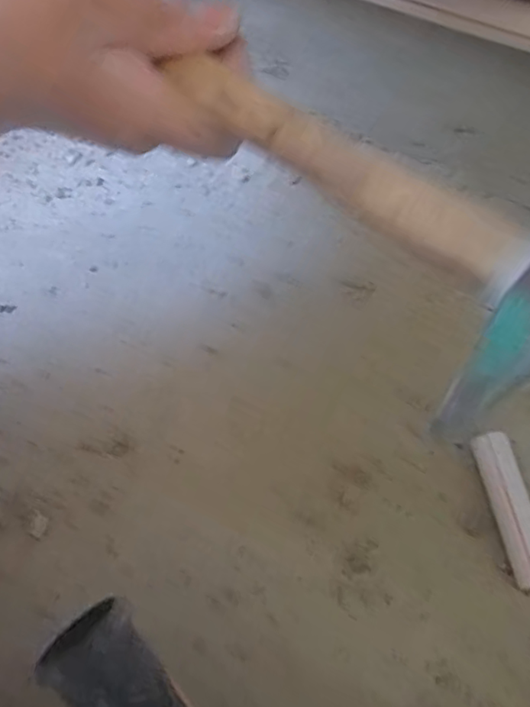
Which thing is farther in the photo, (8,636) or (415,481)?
(415,481)

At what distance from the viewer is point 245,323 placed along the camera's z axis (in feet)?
1.348

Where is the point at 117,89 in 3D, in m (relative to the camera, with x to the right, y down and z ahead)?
(-0.061, -0.110, 0.239)

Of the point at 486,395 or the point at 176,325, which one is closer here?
the point at 486,395

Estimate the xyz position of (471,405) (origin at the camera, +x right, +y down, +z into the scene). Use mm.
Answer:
(55, 13, 168)

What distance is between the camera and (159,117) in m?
0.244

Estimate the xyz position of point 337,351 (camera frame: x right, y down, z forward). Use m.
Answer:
(0.047, -0.002, 0.406)

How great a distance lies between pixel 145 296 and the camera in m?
0.417

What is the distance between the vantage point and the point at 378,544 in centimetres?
35.6

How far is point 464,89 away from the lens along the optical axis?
34.1 cm

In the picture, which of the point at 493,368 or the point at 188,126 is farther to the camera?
the point at 188,126

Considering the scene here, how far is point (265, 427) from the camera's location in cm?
38.5

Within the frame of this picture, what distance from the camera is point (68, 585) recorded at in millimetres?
341

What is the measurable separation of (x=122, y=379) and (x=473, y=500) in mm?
224

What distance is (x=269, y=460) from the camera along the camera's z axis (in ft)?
1.234

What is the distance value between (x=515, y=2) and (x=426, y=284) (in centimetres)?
18.1

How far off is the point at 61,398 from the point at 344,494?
18.6 cm

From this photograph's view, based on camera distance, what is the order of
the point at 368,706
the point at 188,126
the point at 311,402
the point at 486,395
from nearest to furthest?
the point at 486,395 < the point at 188,126 < the point at 368,706 < the point at 311,402

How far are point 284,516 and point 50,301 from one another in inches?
8.40

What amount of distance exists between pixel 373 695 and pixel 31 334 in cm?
29.3

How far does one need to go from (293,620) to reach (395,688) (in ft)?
0.191

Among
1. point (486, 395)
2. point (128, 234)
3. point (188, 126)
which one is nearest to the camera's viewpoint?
point (486, 395)

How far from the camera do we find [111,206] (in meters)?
0.443
